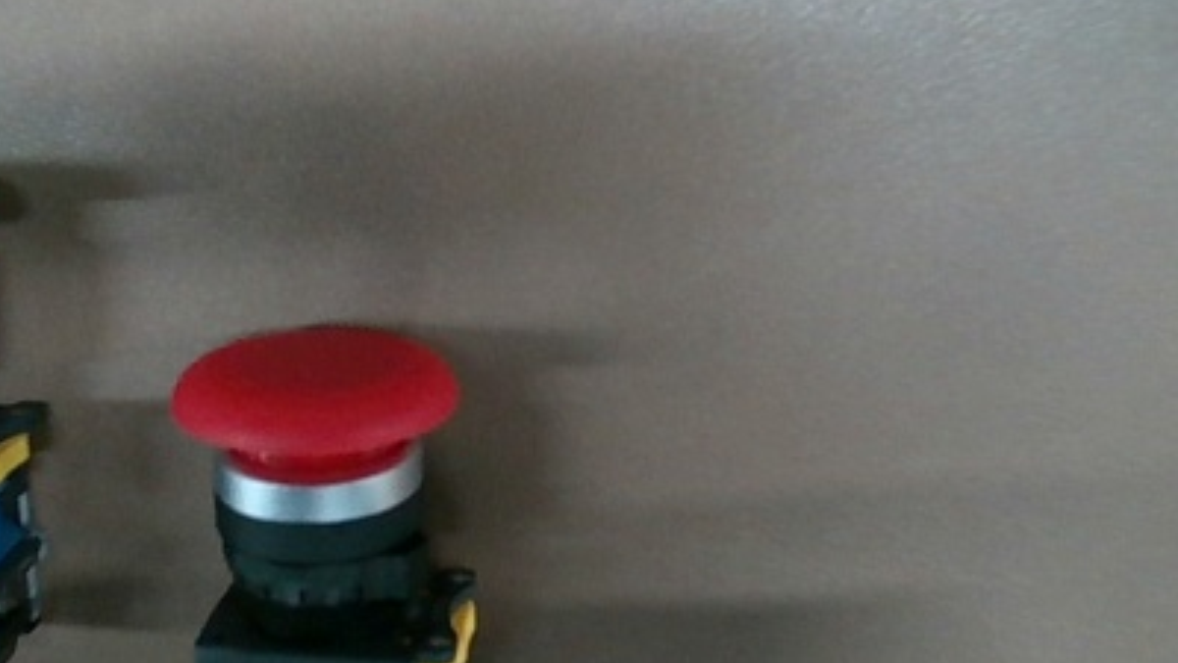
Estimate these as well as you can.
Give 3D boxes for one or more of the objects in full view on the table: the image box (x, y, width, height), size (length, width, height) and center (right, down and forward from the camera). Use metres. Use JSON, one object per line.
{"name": "red push button switch", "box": [171, 327, 288, 156], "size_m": [0.036, 0.016, 0.030], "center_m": [-0.037, 0.010, 0.161]}

